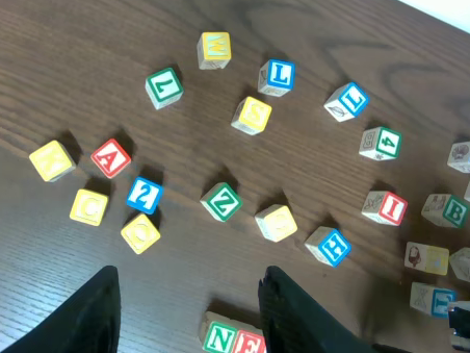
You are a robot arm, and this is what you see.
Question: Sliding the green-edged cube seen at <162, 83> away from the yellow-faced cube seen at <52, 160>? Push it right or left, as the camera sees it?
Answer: right

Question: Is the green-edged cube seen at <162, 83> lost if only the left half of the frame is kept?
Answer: no

